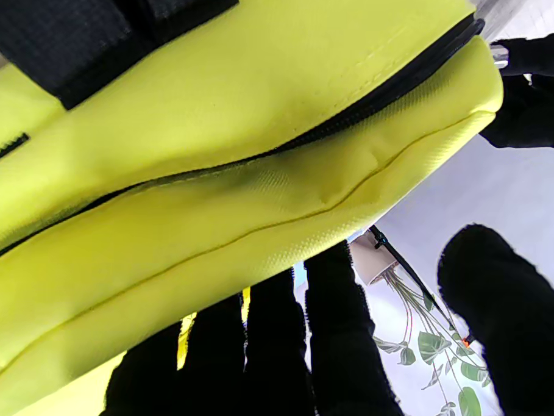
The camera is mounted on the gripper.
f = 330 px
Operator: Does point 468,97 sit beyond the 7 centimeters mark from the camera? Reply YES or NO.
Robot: YES.
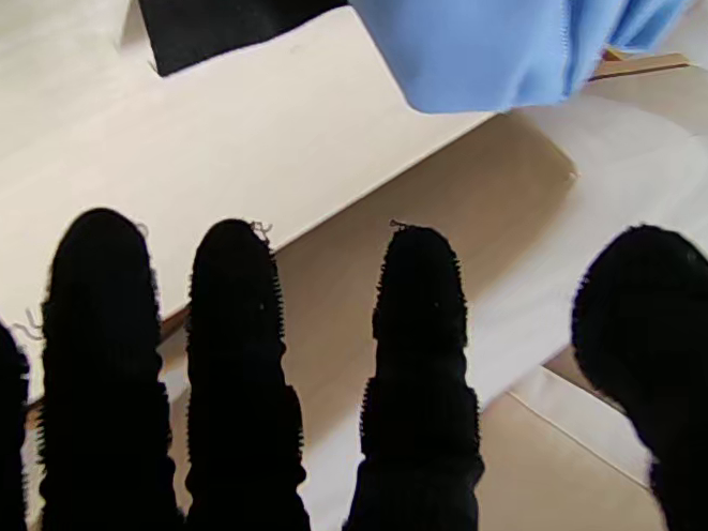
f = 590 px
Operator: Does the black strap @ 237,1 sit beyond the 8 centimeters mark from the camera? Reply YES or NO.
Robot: YES.
